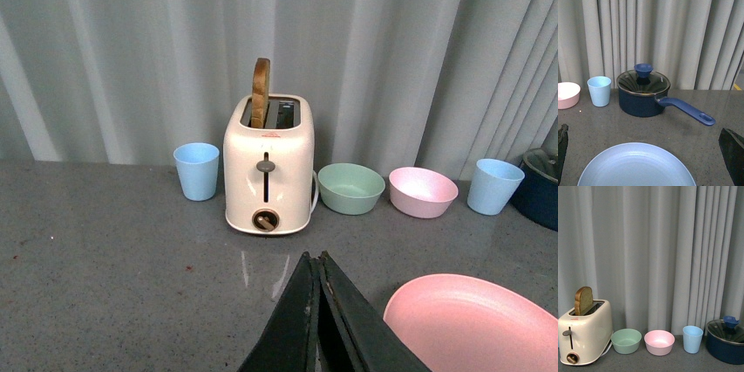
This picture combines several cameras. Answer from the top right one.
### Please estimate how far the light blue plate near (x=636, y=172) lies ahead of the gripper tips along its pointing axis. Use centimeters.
16.9 cm

